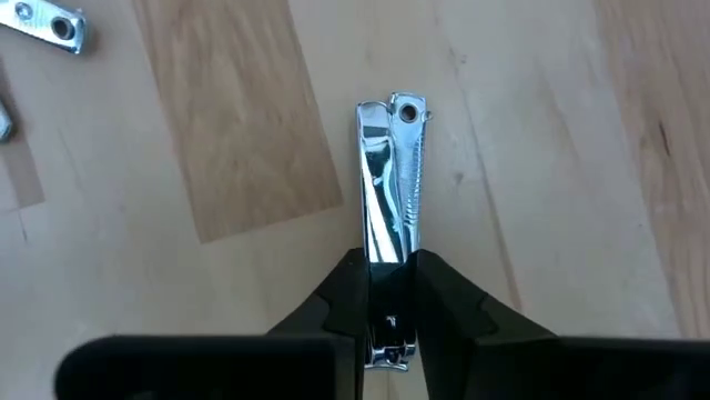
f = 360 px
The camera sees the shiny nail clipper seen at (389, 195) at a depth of 9.3cm.
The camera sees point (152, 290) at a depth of 10.9cm.
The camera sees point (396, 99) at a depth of 9.4cm.
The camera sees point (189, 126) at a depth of 10.6cm.
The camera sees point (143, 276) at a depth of 10.9cm.
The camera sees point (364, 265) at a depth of 9.2cm.
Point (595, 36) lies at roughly 10.0cm from the camera.
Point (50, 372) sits 11.1cm from the camera.
